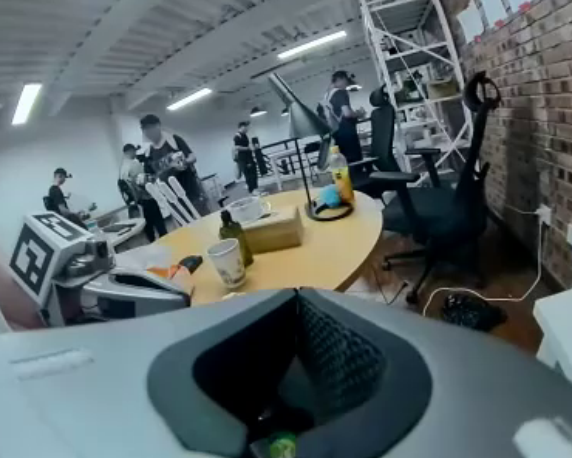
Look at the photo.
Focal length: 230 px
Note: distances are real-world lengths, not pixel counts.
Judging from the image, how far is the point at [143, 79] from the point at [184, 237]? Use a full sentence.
The distance of the point at [143, 79] from the point at [184, 237] is about 4.71 m.
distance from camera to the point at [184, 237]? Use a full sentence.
The point at [184, 237] appears at a camera distance of 0.99 m.
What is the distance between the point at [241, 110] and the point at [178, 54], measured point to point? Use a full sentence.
The direct distance between the point at [241, 110] and the point at [178, 54] works out to 1.67 m.
